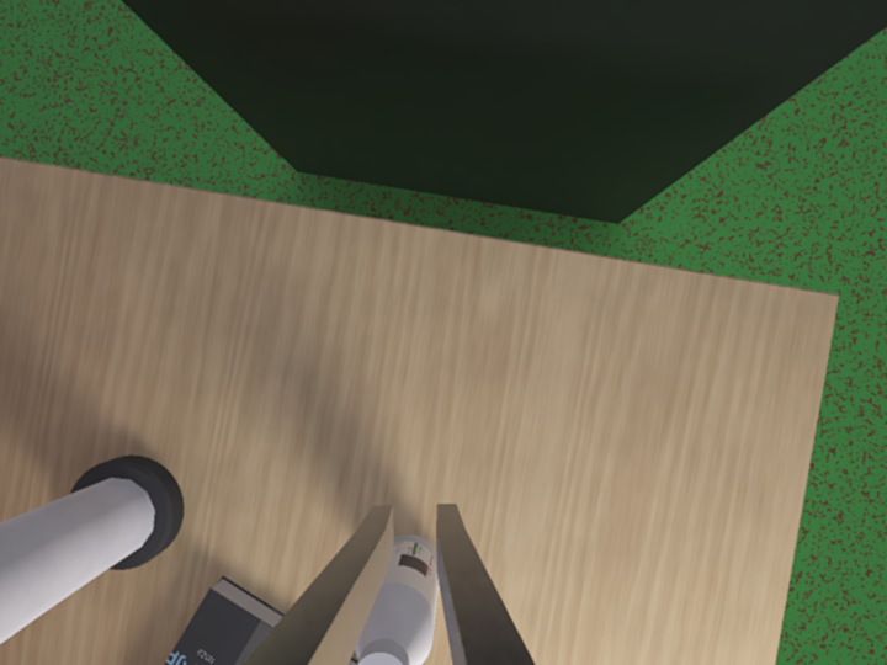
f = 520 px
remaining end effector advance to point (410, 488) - 27.1 centimeters
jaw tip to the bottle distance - 20.0 centimeters
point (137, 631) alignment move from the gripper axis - Left: 25.1 centimeters, then down: 19.4 centimeters
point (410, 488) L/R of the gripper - Left
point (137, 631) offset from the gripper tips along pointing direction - 28.0 centimeters
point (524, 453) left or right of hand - Right
